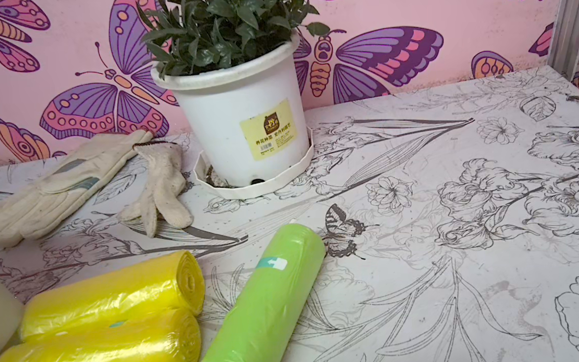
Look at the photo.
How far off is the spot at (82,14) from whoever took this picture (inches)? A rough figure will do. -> 24
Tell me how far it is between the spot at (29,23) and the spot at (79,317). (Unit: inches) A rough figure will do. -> 19
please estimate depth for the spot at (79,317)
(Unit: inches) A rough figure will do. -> 12
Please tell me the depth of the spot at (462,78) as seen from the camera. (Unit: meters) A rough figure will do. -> 0.58
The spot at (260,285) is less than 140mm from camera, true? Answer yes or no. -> No
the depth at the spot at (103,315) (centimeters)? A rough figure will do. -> 30
